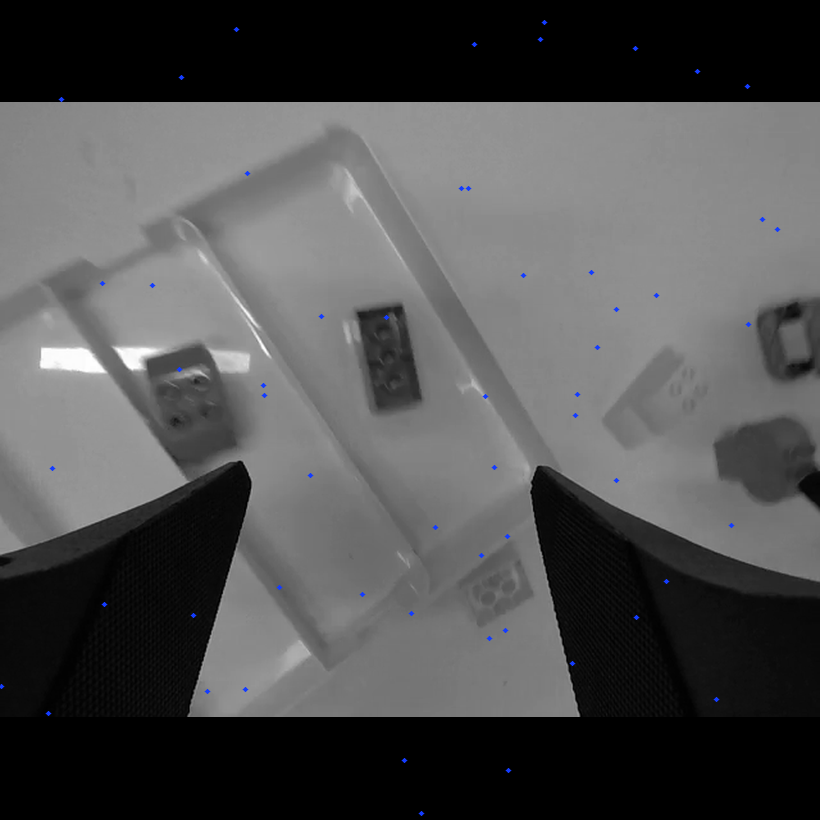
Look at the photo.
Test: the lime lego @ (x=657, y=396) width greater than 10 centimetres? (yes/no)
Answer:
no
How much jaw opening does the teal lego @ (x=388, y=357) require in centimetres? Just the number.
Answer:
3.2
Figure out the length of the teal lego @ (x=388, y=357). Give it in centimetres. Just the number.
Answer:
6.5
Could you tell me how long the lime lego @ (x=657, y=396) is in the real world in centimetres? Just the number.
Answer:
7.4
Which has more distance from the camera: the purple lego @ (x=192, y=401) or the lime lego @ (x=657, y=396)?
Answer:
lime lego
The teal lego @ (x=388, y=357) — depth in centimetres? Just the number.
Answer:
31.7
